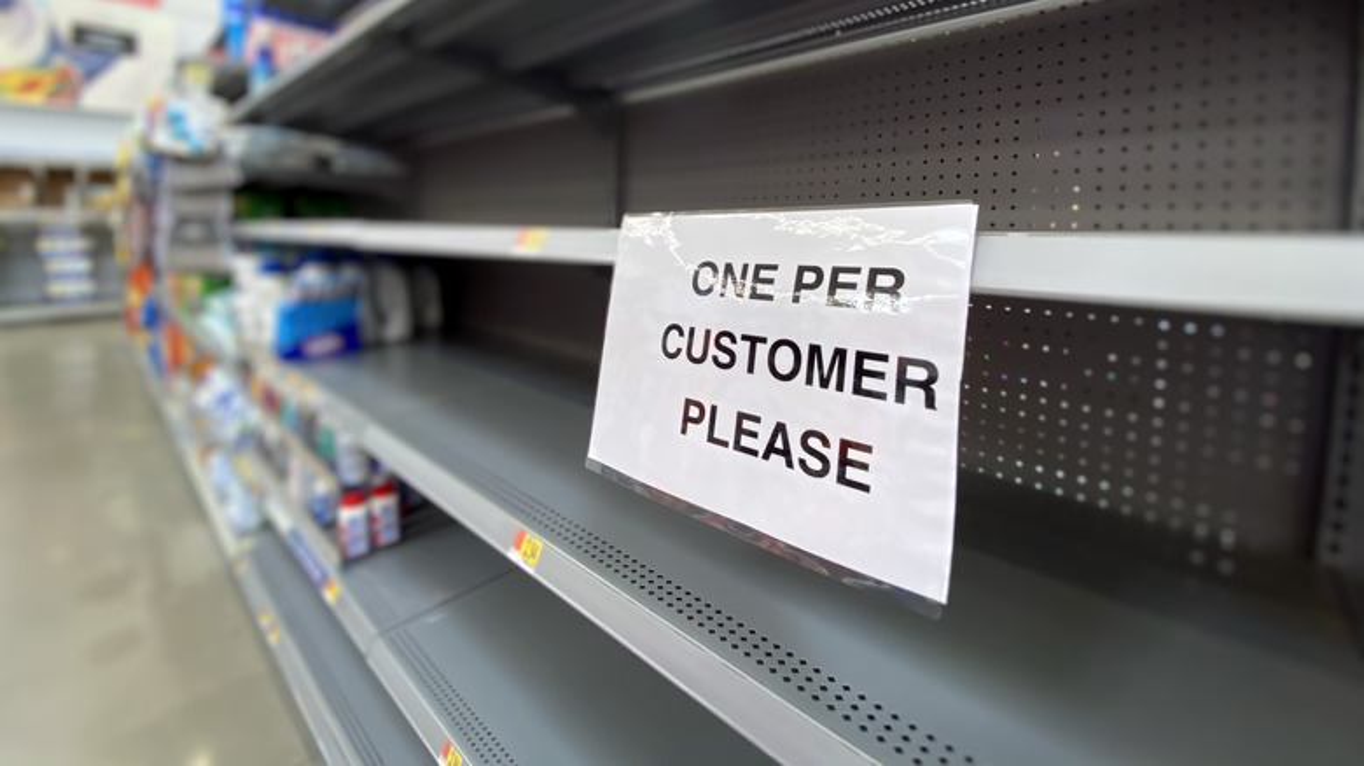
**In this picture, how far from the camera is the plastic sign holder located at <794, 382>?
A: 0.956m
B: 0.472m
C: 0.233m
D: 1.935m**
B

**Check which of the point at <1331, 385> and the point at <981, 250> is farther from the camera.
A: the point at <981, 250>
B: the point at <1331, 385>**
B

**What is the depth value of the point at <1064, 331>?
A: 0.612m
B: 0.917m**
A

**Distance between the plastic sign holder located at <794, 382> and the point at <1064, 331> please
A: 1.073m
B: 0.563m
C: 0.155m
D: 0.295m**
D

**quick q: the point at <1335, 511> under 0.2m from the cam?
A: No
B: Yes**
A

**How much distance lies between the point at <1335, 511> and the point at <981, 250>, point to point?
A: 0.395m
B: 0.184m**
A

